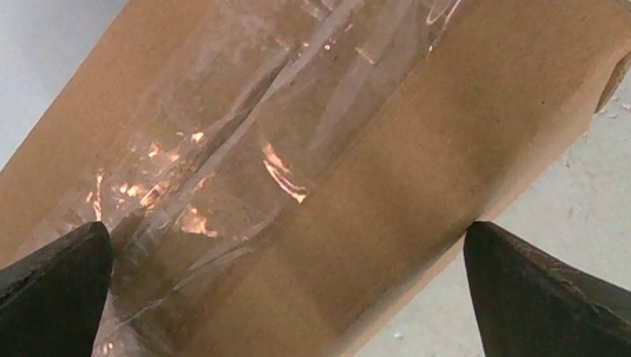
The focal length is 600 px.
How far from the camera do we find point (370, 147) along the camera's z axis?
0.128 m

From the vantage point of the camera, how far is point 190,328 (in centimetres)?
13.8

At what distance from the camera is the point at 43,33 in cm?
30.6

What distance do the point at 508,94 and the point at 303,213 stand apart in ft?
0.163

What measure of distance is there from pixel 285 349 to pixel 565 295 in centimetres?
6.2

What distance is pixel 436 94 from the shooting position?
0.409 ft

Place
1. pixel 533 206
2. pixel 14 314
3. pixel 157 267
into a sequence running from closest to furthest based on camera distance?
pixel 14 314
pixel 157 267
pixel 533 206

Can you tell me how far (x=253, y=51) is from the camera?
0.136 m

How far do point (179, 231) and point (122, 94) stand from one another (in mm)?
37

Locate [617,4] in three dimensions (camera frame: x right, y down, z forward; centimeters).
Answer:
(5.9, -3.4, 11.6)

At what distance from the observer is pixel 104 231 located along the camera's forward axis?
0.474ft

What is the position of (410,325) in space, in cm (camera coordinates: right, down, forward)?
(3.8, 6.0, 24.6)

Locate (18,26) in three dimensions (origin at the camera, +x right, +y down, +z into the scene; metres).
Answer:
(-0.160, -0.081, 0.312)

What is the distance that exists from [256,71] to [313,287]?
1.98 inches

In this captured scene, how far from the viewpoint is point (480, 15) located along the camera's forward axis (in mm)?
122

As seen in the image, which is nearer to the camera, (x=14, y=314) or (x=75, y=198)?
(x=14, y=314)

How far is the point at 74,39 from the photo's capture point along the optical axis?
0.983 ft

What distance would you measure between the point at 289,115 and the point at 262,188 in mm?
18

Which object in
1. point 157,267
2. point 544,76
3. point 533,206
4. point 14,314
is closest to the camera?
point 14,314

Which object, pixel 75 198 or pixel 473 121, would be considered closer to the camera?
pixel 473 121

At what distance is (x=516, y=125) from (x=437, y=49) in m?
0.022

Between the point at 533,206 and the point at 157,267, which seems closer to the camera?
the point at 157,267

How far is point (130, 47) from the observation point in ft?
0.478
